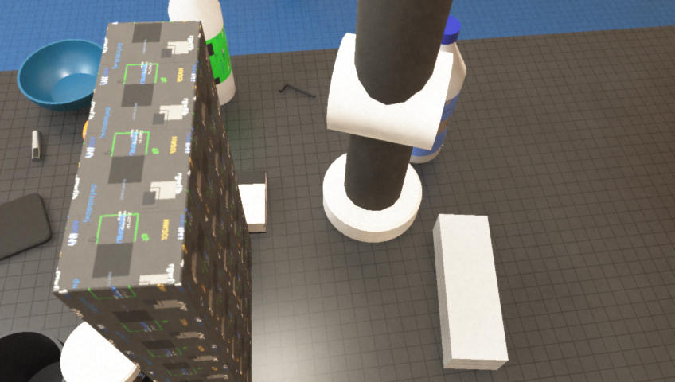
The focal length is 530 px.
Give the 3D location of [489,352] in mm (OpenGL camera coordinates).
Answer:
(149, -158, -519)

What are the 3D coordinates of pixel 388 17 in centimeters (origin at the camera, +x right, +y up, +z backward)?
(3.5, 11.8, -36.1)

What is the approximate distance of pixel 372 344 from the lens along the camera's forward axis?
1.828ft

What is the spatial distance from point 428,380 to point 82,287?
393 mm

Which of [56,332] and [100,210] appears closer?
[100,210]

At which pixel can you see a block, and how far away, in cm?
(468, 294), 55.0 cm

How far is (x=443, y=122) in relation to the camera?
624 millimetres

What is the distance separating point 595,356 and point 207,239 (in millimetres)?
447

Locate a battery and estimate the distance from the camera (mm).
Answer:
(37, 146), 663 mm

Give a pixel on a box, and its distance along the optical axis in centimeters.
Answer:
(160, 212), 26.5 centimeters

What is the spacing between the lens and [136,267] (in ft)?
0.818

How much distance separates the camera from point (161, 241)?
25.7cm

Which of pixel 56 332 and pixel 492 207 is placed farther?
pixel 492 207

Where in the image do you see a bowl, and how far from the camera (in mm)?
(61,75), 732 mm

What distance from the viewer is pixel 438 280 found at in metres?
0.587

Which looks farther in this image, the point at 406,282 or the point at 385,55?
the point at 406,282

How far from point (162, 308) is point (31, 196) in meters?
0.453

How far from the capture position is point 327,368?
21.37 inches

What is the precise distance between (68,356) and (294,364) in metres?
0.221

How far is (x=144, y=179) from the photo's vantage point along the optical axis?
275mm

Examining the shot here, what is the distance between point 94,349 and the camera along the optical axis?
1.323 feet
